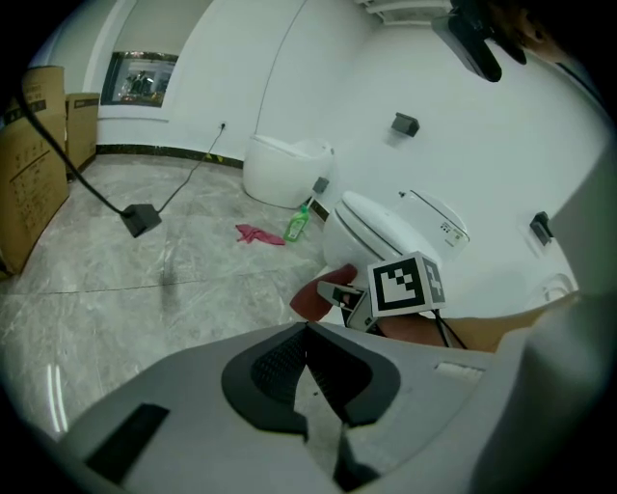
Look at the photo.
(1) How far off is the point at 350,141 from whoever took this picture?
A. 301 mm
B. 585 mm
C. 154 mm
D. 1140 mm
Solution: D
(2) Which is nearer to the camera, would you say: the point at 353,338 or the point at 279,278?
A. the point at 353,338
B. the point at 279,278
Solution: A
(3) The point at 263,267 further away than the point at 243,322?
A. No
B. Yes
Solution: B
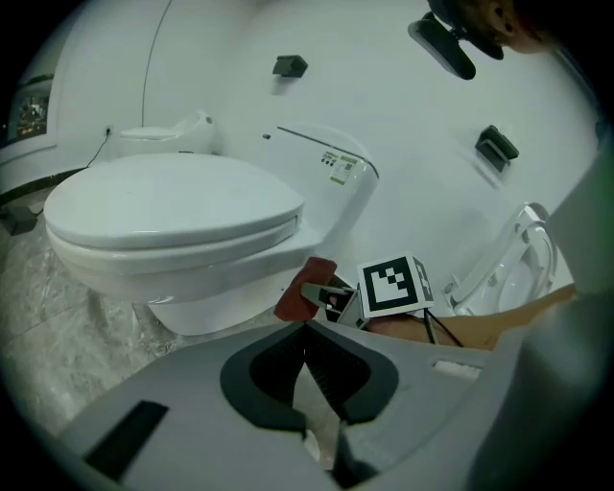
(4) How far off is the point at 353,255 from whoever took this picture?
A. 739 mm
B. 2875 mm
C. 1458 mm
Solution: A
(5) Which is nearer to the camera, would you say: the point at 252,153 or the point at 193,215?
A. the point at 252,153
B. the point at 193,215
Solution: B
(6) The point at 236,169 further away than the point at 224,201?
A. No
B. Yes
Solution: B
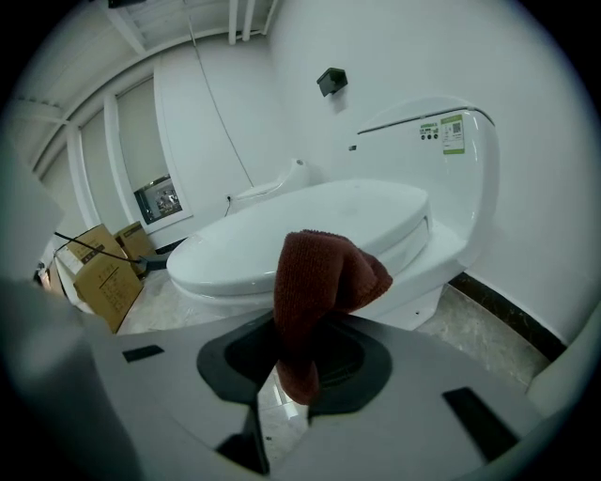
(7) How far off is the point at 424,287 from whoever took this picture?
A. 252 mm
B. 156 mm
Solution: B
(8) Which is nearer to the camera, would you say: the point at 346,126 or the point at 377,228?
A. the point at 346,126
B. the point at 377,228
Solution: B
(9) The point at 232,138 further away than the point at 374,157?
A. Yes
B. No
Solution: A
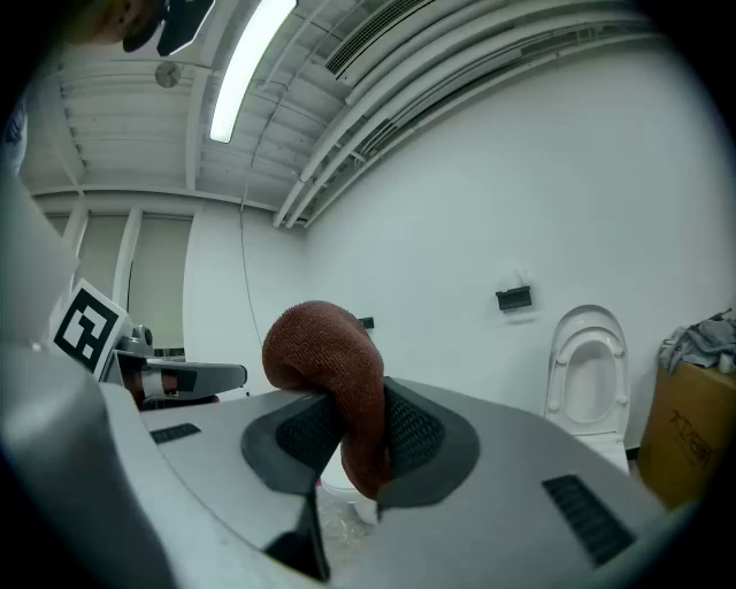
(10) How far off is the point at 458,146 from whoever took this picture?
A. 916 mm
B. 9381 mm
C. 4319 mm
D. 1989 mm
Solution: A
(11) Which is nearer to the camera, would you say: the point at 355,351 or the point at 445,377?
A. the point at 355,351
B. the point at 445,377
Solution: A
(12) The point at 426,278 further away than the point at 483,244?
A. No
B. Yes
Solution: B
